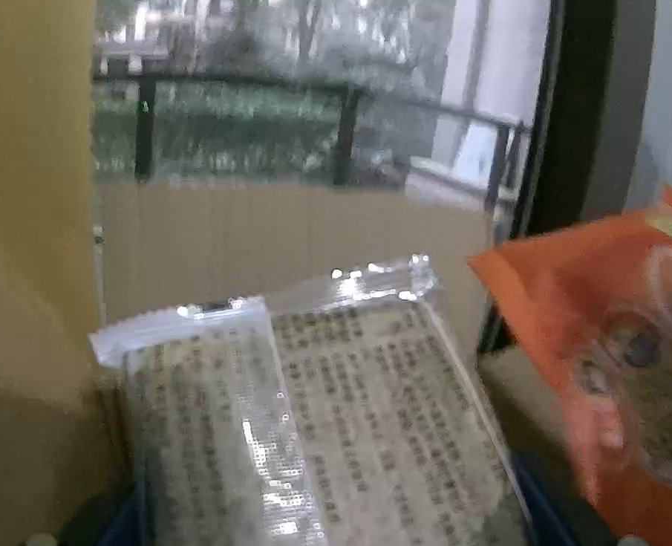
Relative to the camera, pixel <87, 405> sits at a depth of 20 cm.
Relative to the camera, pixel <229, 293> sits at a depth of 26 cm.
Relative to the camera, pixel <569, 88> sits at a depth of 31 cm.
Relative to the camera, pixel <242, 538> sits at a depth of 8 cm.
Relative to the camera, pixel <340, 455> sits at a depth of 9 cm.
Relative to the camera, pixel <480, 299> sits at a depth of 30 cm.
